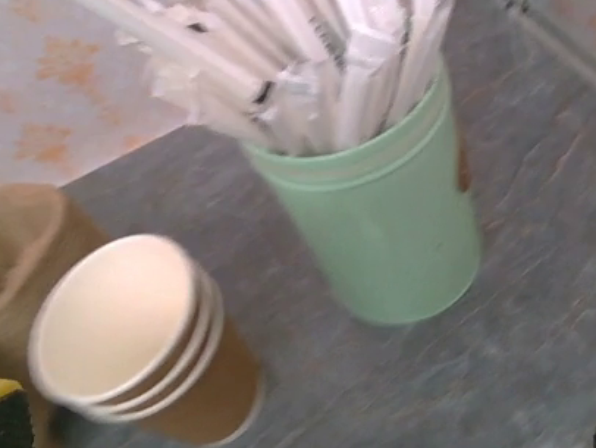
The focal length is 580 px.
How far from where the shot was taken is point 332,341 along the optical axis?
0.368m

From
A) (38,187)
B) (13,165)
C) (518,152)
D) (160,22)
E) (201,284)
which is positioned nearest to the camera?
(160,22)

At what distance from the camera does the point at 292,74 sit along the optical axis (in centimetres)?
20.0

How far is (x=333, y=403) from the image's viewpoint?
0.344 metres

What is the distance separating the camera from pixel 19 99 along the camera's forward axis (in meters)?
0.523

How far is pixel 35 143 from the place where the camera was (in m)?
0.558

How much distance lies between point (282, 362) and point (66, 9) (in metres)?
0.345

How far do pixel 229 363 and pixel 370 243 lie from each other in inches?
3.95

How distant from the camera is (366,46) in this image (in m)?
0.184

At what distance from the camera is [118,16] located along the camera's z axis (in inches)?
7.46

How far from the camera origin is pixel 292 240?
428 millimetres

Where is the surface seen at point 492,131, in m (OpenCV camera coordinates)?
(0.146, -0.069, 0.423)

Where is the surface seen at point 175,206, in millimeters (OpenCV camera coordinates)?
(-105, -16, 495)

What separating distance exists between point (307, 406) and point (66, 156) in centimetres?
37.4

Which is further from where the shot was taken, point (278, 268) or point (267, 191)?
point (267, 191)

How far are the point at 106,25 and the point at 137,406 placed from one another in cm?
35.7

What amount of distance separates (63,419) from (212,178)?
0.217 metres

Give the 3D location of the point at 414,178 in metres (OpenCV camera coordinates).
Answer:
(0.054, -0.021, 0.263)

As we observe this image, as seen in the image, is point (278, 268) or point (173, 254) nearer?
point (173, 254)

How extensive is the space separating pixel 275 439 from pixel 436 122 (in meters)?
0.208

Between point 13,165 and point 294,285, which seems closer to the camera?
point 294,285

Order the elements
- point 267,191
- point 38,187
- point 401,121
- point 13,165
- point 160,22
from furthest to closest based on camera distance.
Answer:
point 13,165 > point 267,191 > point 38,187 > point 401,121 > point 160,22

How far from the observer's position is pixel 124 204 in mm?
521
